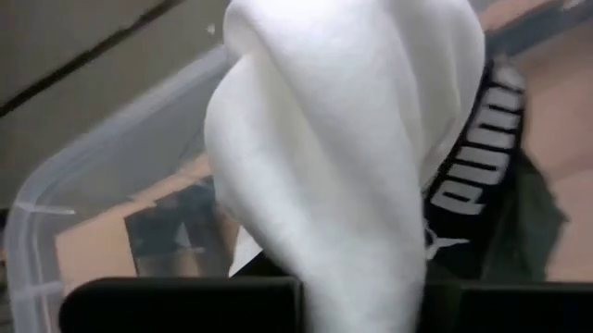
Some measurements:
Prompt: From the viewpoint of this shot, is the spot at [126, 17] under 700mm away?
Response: No.

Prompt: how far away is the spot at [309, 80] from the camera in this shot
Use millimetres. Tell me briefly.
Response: The spot at [309, 80] appears at a camera distance of 72mm.

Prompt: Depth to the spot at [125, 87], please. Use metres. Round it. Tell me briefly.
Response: The estimated depth of the spot at [125, 87] from the camera is 1.49m.

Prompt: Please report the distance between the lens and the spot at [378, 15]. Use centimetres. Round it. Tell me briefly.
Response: The spot at [378, 15] appears at a camera distance of 8cm.

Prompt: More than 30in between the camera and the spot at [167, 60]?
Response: Yes.

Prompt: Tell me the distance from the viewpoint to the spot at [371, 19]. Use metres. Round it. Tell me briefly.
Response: Looking through the camera, the spot at [371, 19] is about 0.08m away.

